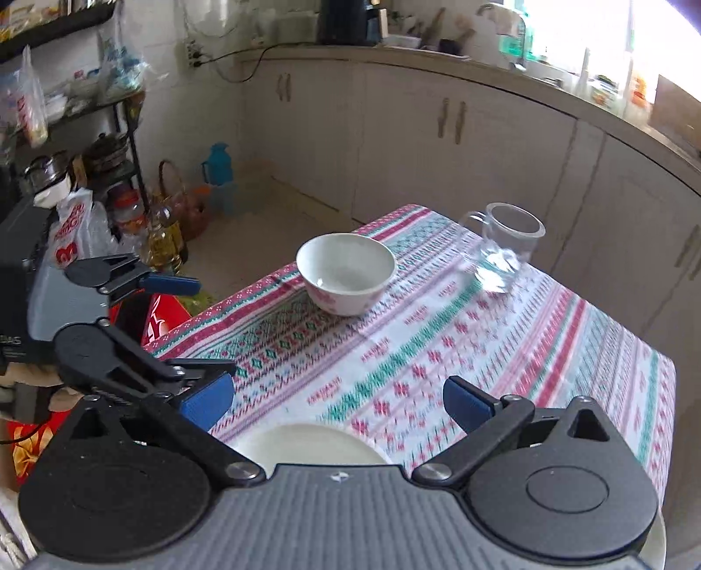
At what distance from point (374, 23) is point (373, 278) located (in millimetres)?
1170

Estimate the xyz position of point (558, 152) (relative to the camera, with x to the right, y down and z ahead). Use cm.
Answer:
(59.9, -40.6, 67.4)

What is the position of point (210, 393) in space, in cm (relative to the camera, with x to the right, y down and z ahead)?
(-4.8, 3.5, 11.3)

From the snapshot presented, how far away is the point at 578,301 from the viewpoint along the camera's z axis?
0.40 m

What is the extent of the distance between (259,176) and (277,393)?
1564 mm

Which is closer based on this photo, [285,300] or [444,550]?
[444,550]

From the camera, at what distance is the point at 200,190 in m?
1.45

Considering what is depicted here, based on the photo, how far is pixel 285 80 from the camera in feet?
4.06

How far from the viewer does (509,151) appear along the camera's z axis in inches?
30.84

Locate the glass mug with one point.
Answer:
(504, 250)

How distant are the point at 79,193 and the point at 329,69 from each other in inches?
40.86

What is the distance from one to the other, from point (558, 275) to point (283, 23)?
1.61 m

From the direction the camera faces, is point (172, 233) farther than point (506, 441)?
Yes

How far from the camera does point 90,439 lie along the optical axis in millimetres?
55

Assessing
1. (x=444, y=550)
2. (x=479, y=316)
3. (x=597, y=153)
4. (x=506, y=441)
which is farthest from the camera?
(x=597, y=153)

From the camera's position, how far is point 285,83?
1253 millimetres

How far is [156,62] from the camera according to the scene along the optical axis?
1047 millimetres

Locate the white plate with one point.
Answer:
(307, 445)

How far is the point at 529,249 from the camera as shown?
1.167ft
